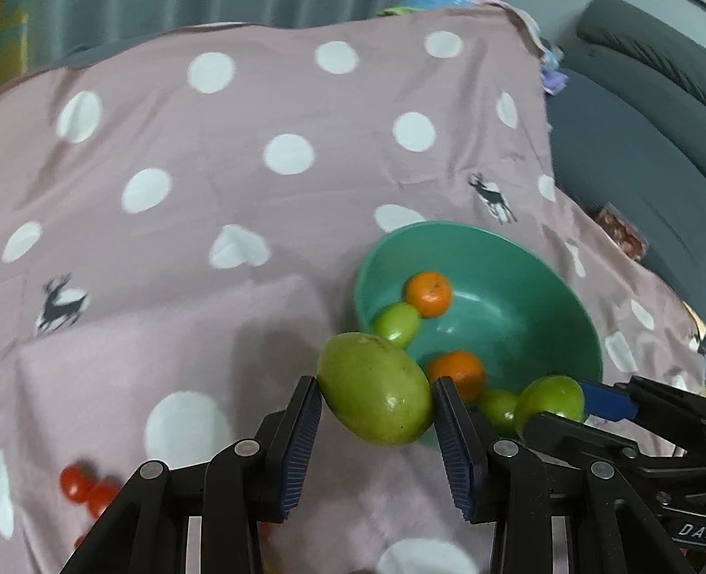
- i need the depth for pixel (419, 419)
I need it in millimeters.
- 98 mm
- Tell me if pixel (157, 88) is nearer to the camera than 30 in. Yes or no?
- Yes
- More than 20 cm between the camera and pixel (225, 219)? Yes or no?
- Yes
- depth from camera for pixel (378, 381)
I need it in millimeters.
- 100 mm
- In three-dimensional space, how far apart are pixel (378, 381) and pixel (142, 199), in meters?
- 0.384 m
